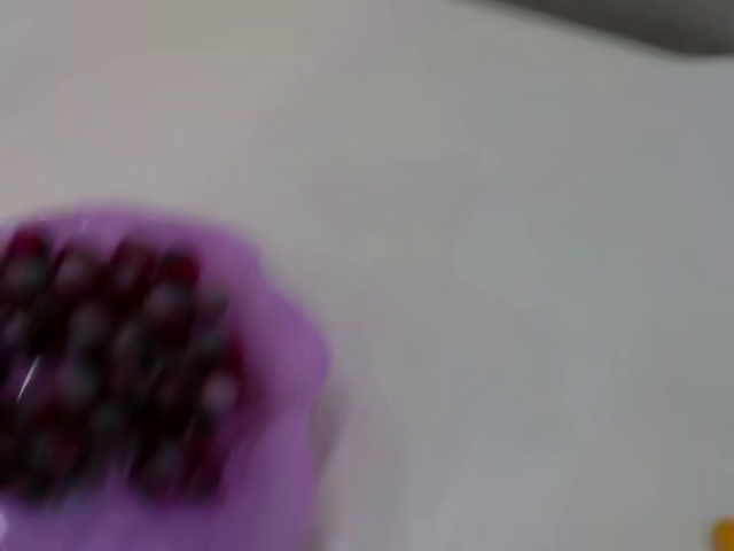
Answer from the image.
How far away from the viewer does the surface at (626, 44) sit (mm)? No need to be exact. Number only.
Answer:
499
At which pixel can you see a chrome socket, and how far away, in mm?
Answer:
No chrome socket in this image
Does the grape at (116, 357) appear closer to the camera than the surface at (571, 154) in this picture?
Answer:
Yes
